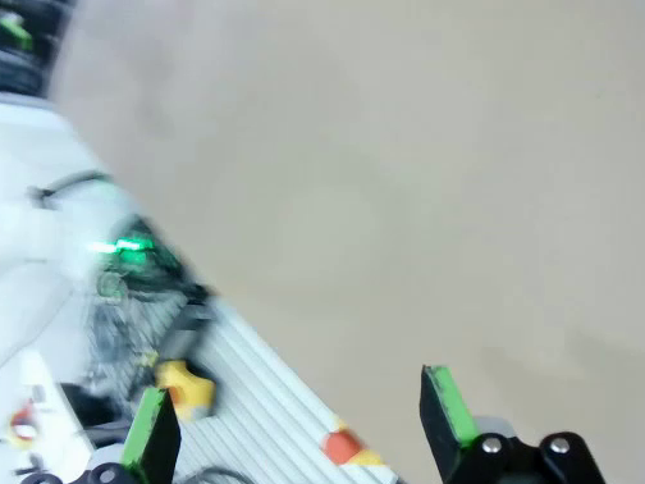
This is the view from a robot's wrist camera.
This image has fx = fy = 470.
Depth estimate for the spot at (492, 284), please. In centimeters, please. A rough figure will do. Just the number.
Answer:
27
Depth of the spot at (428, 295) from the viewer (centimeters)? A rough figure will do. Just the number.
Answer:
29
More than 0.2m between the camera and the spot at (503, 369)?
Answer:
yes
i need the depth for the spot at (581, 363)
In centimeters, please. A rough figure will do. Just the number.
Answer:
23
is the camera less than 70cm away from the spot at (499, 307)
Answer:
yes
